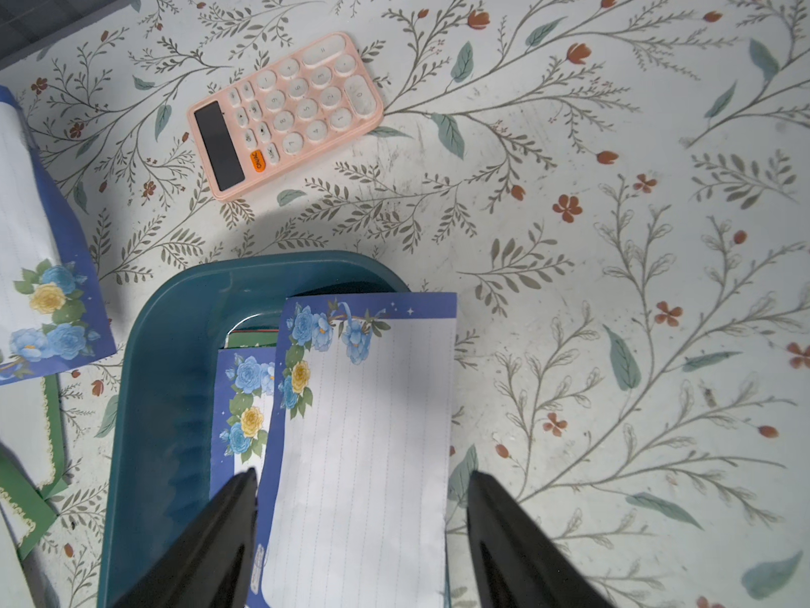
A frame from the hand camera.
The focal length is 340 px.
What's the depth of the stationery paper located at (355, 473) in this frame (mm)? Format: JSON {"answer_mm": 171}
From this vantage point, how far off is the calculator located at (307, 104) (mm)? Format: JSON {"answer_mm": 255}
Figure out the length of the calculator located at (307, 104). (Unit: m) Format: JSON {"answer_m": 0.140}
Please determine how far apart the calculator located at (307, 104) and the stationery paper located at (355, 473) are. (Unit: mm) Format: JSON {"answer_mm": 236}
